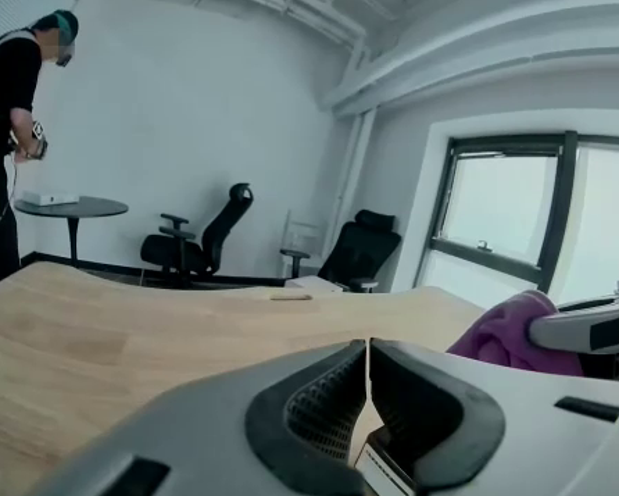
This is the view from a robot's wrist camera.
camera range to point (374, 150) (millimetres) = 1833
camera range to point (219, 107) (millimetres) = 1698
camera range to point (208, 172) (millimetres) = 1827
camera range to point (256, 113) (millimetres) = 1814
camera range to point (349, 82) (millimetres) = 1429
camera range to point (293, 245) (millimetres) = 2189
